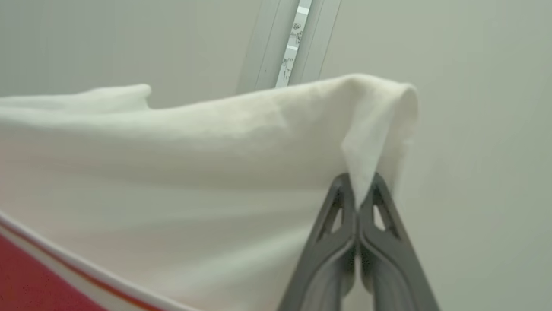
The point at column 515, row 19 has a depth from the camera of 39.3 cm.
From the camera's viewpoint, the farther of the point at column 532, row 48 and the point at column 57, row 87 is the point at column 57, row 87.
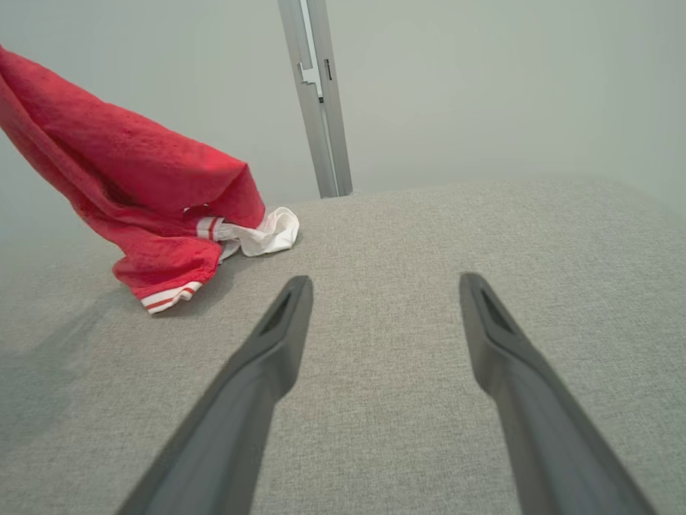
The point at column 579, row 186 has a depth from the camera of 45.1 cm.
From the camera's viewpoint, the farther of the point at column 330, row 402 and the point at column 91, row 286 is the point at column 91, row 286.
